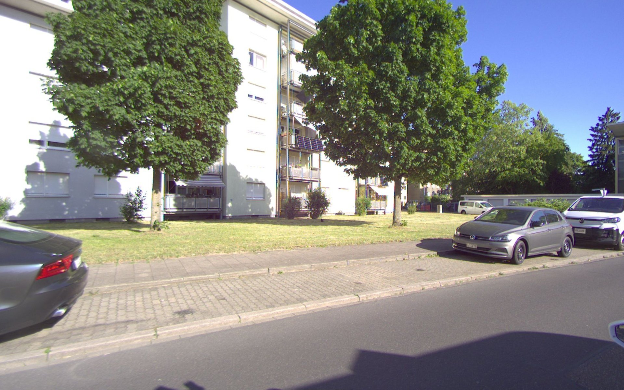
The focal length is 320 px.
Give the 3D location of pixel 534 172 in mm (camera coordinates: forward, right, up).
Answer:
(49701, 34169, 3736)

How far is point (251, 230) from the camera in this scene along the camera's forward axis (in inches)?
520

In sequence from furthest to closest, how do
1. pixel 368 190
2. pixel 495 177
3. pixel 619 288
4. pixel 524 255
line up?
1. pixel 495 177
2. pixel 368 190
3. pixel 524 255
4. pixel 619 288

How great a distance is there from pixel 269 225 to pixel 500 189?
54.1m

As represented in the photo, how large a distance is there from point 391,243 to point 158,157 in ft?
26.0

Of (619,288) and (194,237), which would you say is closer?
(619,288)

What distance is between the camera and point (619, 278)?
671 cm

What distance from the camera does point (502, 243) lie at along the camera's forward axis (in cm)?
810

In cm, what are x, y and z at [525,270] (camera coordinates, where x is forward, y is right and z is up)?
(751, 494, -166)

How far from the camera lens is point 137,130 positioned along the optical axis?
9656mm

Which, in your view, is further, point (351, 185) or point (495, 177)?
point (495, 177)

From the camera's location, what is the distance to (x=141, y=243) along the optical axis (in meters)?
9.15

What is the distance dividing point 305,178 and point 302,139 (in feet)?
11.6

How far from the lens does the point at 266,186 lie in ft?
94.7

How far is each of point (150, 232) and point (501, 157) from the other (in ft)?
182

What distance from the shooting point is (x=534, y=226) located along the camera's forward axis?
855 cm

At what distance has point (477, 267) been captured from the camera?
25.1 feet

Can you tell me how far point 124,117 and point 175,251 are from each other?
4.28 m

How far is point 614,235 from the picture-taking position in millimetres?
10853

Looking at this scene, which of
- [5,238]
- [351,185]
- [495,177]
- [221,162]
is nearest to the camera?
[5,238]

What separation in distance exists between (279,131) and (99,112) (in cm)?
2061

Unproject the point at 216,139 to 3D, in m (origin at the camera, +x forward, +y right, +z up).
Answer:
(11.85, -3.62, 2.04)

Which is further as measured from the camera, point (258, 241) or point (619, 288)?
point (258, 241)
